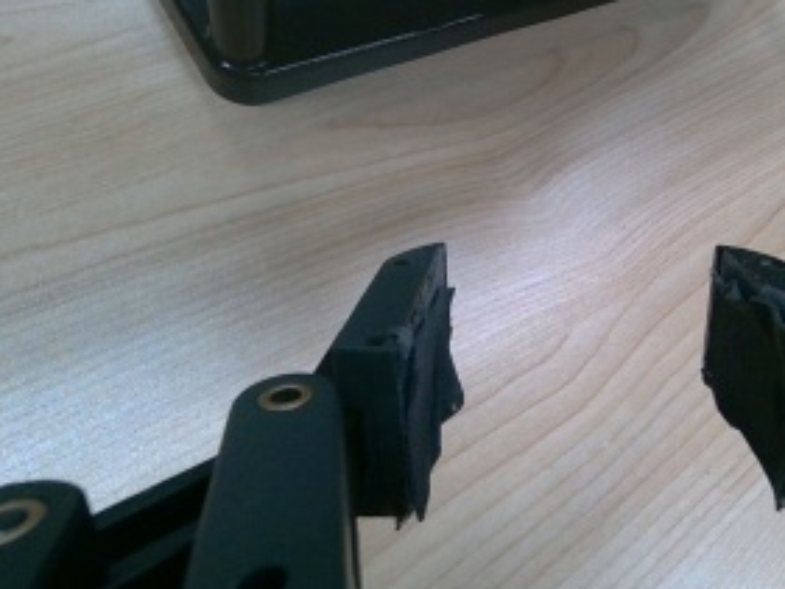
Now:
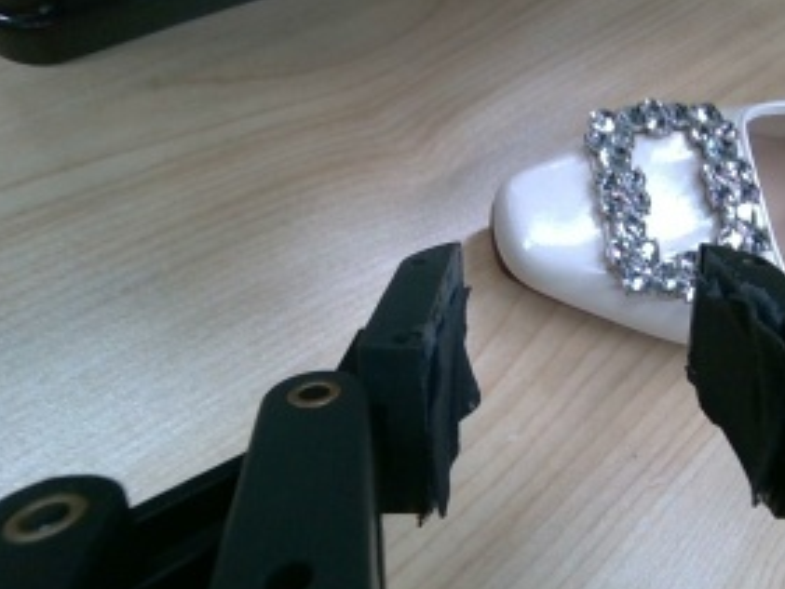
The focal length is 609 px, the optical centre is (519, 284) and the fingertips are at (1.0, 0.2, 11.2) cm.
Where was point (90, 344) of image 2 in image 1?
[255, 340]
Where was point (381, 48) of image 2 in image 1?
[507, 106]
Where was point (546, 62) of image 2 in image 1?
[639, 126]
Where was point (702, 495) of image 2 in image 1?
[765, 513]
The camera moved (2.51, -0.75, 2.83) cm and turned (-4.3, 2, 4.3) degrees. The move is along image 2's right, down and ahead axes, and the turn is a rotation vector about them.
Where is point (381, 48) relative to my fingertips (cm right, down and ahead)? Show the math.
In image 1: (507, 106)
Lens distortion: small
With the camera's turn undone = (507, 106) rotated by (4.3, -2, -4.3) degrees = (470, 57)
Parallax in x = 470 - 381 = 89 px
Pixels from centre = 470 - 519 = -49 px
Depth = (focal length × move right - pixels from centre × move ahead) / parallax = (609 × 2.51 - (-49) × 2.83) / 89 = (1528.59 - (-138.67)) / 89 = 1667.26 / 89 = 18.7 cm
Right of the camera = (x - centre x) × depth / focal length = (381 - 519) × 18.7 / 609 = -4.2 cm
Down from the camera = (y - centre y) × depth / focal length = (48 - 284) × 18.7 / 609 = -7.2 cm
From the fingertips = (right, down, depth) - fingertips = (-4.2, -7.2, 18.7) - (1.0, 0.2, 11.2) = (-5.2, -7.4, 7.5) cm
Would closing now pinch that exact spot? no
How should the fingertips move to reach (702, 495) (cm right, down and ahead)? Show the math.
In image 1: (765, 513)
Lens distortion: small
With the camera's turn undone = (765, 513) rotated by (4.3, -2, -4.3) degrees = (749, 442)
Parallax in y = 442 - 495 = -53 px
Pixels from centre = 442 - 284 = 158 px
Depth = (focal length × move down - pixels from centre × move ahead) / parallax = (609 × (-0.75) - 158 × 2.83) / (-53) = (-456.75 - 447.14) / (-53) = -903.89 / (-53) = 17.1 cm
Right of the camera = (x - centre x) × depth / focal length = (702 - 519) × 17.1 / 609 = 5.1 cm
Down from the camera = (y - centre y) × depth / focal length = (495 - 284) × 17.1 / 609 = 5.9 cm
From the fingertips = (right, down, depth) - fingertips = (5.1, 5.9, 17.1) - (1.0, 0.2, 11.2) = (4.1, 5.7, 5.9) cm
Would closing now pinch that exact spot? no
